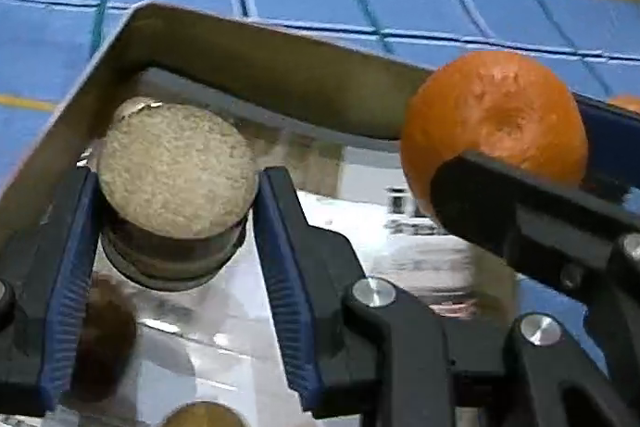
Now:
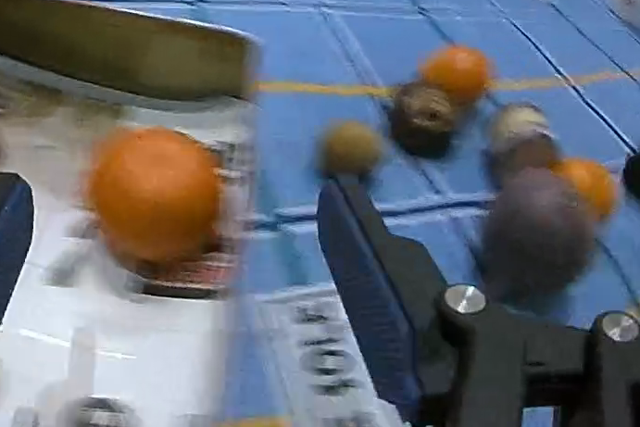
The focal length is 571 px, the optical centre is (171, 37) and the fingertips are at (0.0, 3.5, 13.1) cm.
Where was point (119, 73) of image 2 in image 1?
[324, 109]
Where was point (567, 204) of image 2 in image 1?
out of view
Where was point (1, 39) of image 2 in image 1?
[204, 67]
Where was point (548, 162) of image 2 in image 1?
out of view
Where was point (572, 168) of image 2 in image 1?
out of view
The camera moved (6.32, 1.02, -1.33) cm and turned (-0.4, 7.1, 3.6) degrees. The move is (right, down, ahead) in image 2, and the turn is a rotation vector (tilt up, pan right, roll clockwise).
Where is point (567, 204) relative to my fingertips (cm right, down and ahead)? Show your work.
Match in image 1: out of view, so can't triangulate
Depth ≈ 16.1 cm
Right of the camera ≈ 14.1 cm
Down from the camera ≈ 5.9 cm
Offset = (right, down, depth) − fingertips = (14.1, 5.9, 16.1) − (0.0, 3.5, 13.1) = (14.1, 2.4, 3.0) cm
If I closed now, would that point be between the fingertips? no
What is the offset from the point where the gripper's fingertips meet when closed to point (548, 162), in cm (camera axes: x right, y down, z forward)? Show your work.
Match in image 1: out of view, so can't triangulate
Depth ≈ 20.9 cm
Right of the camera ≈ 16.8 cm
Down from the camera ≈ 5.6 cm
Offset = (right, down, depth) − fingertips = (16.8, 5.6, 20.9) − (0.0, 3.5, 13.1) = (16.8, 2.1, 7.8) cm
If I closed now, would that point be between the fingertips? no
